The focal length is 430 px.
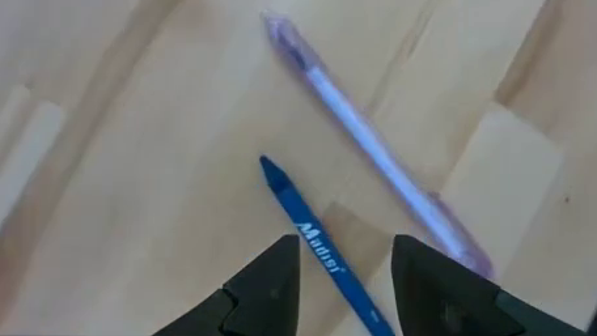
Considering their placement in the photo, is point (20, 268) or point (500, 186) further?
point (500, 186)

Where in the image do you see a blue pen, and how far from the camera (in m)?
[325,251], 0.157 m

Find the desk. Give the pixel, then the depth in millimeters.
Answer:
[63, 140], 146 millimeters

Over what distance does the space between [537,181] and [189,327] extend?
17.0cm

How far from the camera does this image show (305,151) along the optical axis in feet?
0.53

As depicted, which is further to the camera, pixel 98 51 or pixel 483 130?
pixel 483 130

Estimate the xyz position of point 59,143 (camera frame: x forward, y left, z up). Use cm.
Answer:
(14.6, 8.1, 0.8)

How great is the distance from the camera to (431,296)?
3.07 inches

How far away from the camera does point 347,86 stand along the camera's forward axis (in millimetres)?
164

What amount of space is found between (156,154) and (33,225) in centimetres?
4.6

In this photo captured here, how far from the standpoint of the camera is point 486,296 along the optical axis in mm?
70

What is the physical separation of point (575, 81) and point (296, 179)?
0.13 m

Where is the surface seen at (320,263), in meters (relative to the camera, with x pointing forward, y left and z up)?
(0.163, -0.008, -0.037)

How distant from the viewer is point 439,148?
0.17 meters

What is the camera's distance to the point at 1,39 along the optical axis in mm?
143

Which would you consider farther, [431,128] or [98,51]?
[431,128]

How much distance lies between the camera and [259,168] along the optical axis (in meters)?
0.16

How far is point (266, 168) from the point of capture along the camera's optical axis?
156 millimetres

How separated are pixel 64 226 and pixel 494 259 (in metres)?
0.17
